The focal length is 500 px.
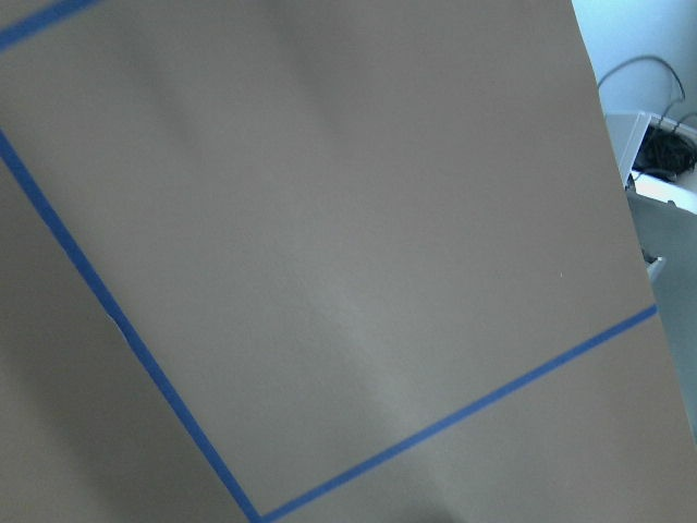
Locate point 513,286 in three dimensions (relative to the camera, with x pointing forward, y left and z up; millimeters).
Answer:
(427, -140, -22)

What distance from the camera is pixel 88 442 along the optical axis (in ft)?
1.300

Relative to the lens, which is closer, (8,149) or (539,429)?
(8,149)

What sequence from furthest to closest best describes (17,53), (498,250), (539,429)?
(539,429) > (498,250) > (17,53)

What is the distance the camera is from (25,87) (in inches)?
12.78

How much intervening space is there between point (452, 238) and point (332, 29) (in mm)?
180

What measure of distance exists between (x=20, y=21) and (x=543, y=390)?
19.45 inches

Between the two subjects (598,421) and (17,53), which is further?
(598,421)

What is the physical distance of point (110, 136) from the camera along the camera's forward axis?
342 millimetres

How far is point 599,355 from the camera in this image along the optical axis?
464 millimetres

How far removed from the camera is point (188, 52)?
1.105ft

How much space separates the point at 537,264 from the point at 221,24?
0.307 metres

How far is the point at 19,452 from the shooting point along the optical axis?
388 mm

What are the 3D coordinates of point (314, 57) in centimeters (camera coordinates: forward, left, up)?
(35.2, 2.4, 14.2)

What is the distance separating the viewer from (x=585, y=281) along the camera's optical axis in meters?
0.439

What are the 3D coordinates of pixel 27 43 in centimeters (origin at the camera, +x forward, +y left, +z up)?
(31.8, 20.4, 13.8)

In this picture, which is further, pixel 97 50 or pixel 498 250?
pixel 498 250

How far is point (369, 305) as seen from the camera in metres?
0.409

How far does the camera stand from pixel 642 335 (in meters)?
0.466

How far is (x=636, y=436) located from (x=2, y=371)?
0.563m

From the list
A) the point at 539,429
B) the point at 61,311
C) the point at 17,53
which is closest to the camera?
the point at 17,53

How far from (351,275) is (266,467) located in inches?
7.25

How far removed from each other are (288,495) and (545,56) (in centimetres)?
41.8
